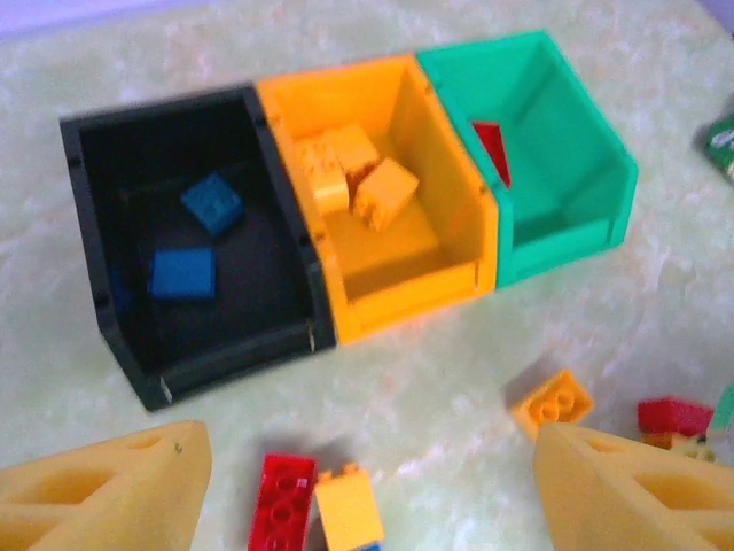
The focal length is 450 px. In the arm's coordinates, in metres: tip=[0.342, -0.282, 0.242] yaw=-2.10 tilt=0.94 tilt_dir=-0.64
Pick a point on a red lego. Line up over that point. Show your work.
Red lego: pixel (289, 475)
Spot straight below the gripper: (320, 456)
Error right in the image ≈ -0.019 m
Error up in the image ≈ -0.011 m
Image right, in the arm's axes = (cos(yaw), sin(yaw)) = (cos(-2.10), sin(-2.10)) = (-0.505, -0.863)
Image up, in the arm's axes = (-sin(yaw), cos(yaw)) = (0.863, -0.505)
Move = error right × image right + error up × image up = -0.019 × (-0.505, -0.863) + (-0.011) × (0.863, -0.505) = (0.000, 0.022) m
New position = tip + move = (0.342, -0.282) + (0.000, 0.022) = (0.342, -0.260) m
Distance to move = √(0.000² + 0.022²) = 0.022 m
Already lined up (within 0.02 m)? 0.022 ≥ 0.02, so no
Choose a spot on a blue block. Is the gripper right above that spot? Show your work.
Blue block: pixel (212, 201)
Spot straight below the gripper: (320, 456)
Error right in the image ≈ -0.090 m
Error up in the image ≈ 0.170 m
Image right, in the arm's axes = (cos(yaw), sin(yaw)) = (cos(-2.10), sin(-2.10)) = (-0.505, -0.863)
Image up, in the arm's axes = (-sin(yaw), cos(yaw)) = (0.863, -0.505)
Move = error right × image right + error up × image up = -0.090 × (-0.505, -0.863) + 0.170 × (0.863, -0.505) = (0.192, -0.008) m
New position = tip + move = (0.342, -0.282) + (0.192, -0.008) = (0.534, -0.290) m
Distance to move = √(0.192² + (-0.008)²) = 0.192 m
Lined up (within 0.02 m)? 0.192 ≥ 0.02, so no
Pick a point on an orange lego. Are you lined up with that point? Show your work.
Orange lego: pixel (559, 398)
Spot straight below the gripper: (320, 456)
Error right in the image ≈ 0.167 m
Error up in the image ≈ 0.042 m
Image right, in the arm's axes = (cos(yaw), sin(yaw)) = (cos(-2.10), sin(-2.10)) = (-0.505, -0.863)
Image up, in the arm's axes = (-sin(yaw), cos(yaw)) = (0.863, -0.505)
Move = error right × image right + error up × image up = 0.167 × (-0.505, -0.863) + 0.042 × (0.863, -0.505) = (-0.048, -0.165) m
New position = tip + move = (0.342, -0.282) + (-0.048, -0.165) = (0.294, -0.447) m
Distance to move = √((-0.048)² + (-0.165)²) = 0.172 m
Lined up (within 0.02 m)? 0.172 ≥ 0.02, so no
